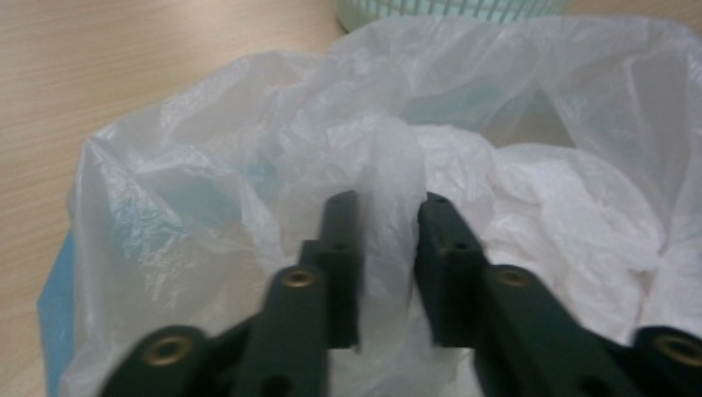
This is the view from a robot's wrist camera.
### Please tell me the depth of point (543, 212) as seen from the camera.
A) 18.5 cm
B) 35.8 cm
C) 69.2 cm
A

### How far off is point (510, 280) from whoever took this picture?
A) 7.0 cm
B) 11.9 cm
A

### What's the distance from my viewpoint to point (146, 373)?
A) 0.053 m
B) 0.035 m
A

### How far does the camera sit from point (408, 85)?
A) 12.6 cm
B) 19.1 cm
B

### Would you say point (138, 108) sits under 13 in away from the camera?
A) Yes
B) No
A

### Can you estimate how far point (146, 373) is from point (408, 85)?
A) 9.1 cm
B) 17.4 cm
B

